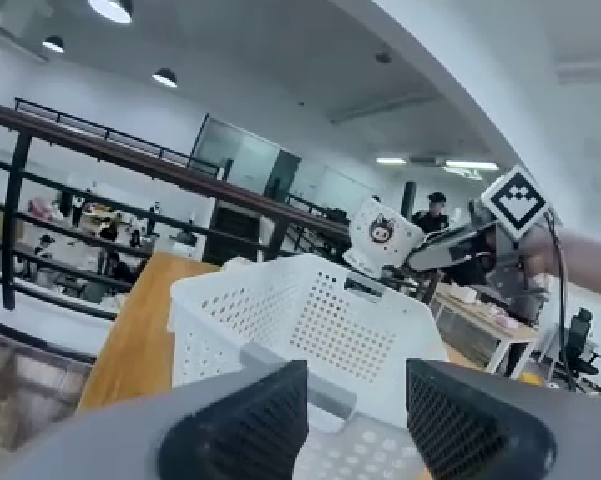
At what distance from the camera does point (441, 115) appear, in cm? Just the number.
365.0
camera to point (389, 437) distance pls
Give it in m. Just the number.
0.129
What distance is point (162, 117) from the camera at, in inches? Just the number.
209.8
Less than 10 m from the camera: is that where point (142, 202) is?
yes
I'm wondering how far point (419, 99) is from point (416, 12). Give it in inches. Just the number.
113.8
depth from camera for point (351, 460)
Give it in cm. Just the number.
14.3
